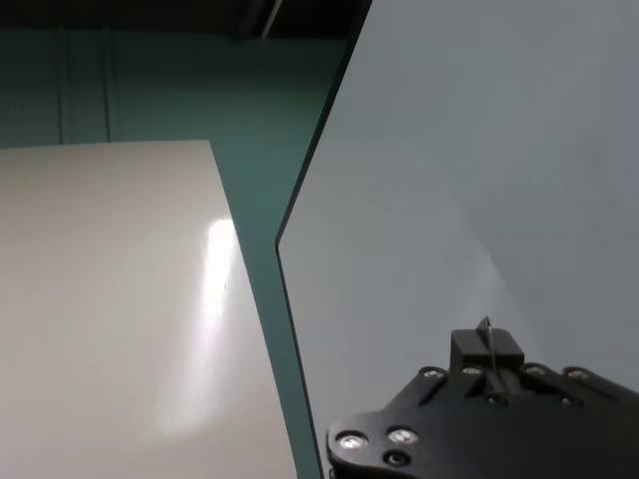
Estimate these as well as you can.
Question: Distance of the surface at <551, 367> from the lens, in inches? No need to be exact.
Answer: The camera is 15 inches from the surface at <551, 367>.

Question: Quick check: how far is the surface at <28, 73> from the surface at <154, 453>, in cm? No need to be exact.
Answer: About 136 centimetres apart.

